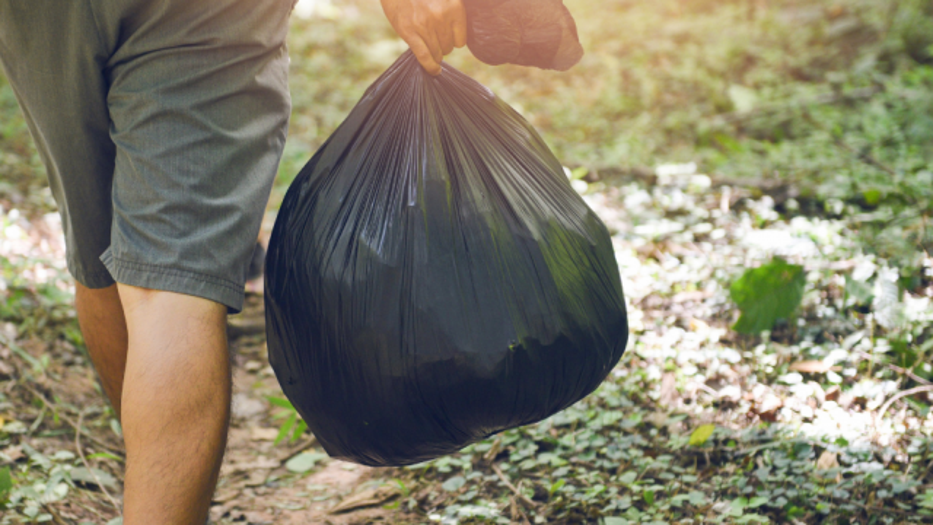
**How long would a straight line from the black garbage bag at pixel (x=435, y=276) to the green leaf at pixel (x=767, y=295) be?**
0.81 m

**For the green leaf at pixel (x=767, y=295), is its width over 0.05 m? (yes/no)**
Yes

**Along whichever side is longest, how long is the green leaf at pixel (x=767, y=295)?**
0.16 m

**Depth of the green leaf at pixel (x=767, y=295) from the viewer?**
1.78 m

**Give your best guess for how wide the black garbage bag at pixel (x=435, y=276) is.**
0.42 m

